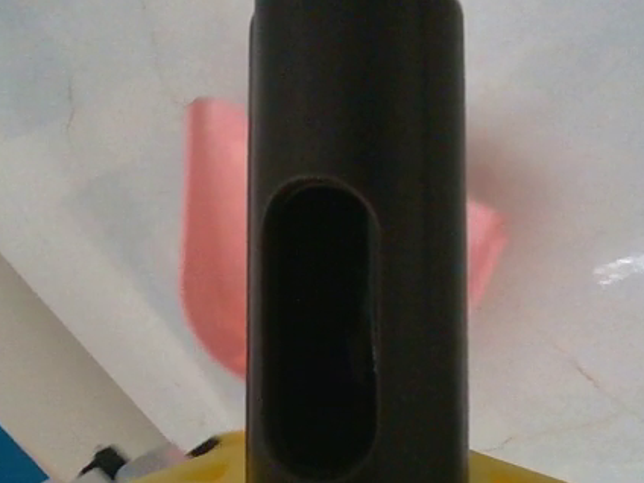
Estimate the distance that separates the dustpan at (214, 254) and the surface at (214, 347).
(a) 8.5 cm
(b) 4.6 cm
(b)
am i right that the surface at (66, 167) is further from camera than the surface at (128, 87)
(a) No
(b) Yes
(b)
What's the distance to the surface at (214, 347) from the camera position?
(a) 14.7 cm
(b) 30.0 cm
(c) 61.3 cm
(b)
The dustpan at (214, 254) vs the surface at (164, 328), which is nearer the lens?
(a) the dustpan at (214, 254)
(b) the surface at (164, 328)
(a)
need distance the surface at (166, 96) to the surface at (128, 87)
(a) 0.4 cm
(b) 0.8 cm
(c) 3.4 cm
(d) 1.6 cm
(c)
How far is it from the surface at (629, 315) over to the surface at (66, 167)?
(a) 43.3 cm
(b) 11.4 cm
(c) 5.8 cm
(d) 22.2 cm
(a)
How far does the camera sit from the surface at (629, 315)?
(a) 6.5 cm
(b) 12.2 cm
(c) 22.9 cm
(c)
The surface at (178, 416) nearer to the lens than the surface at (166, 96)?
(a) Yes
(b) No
(b)
